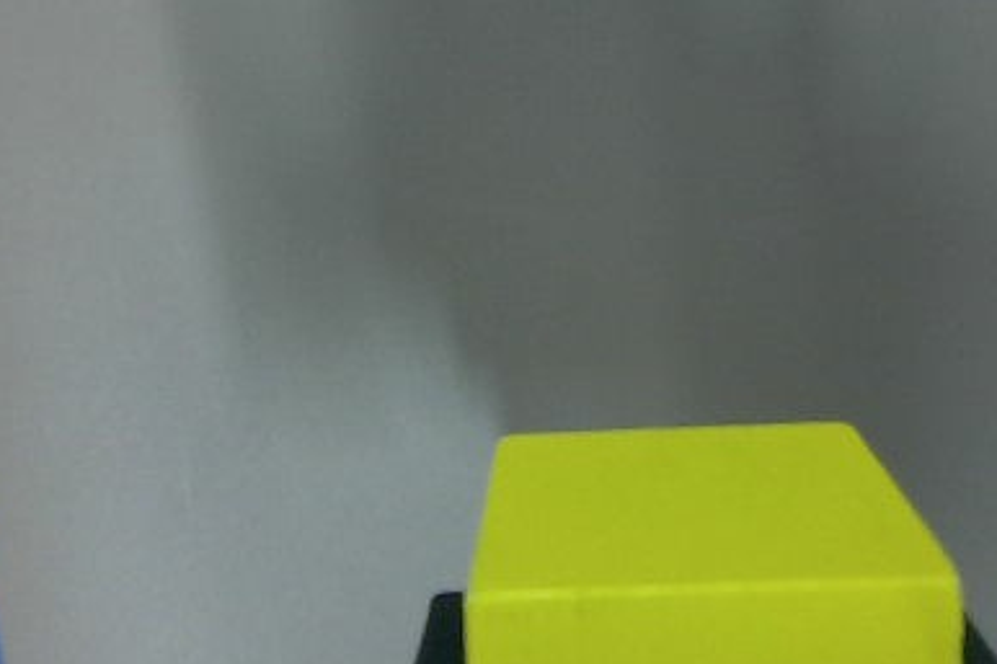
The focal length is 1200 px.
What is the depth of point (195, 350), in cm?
23.2
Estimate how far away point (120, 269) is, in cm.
23.0
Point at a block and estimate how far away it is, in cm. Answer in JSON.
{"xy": [714, 613], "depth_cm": 12.3}
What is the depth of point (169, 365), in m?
0.23
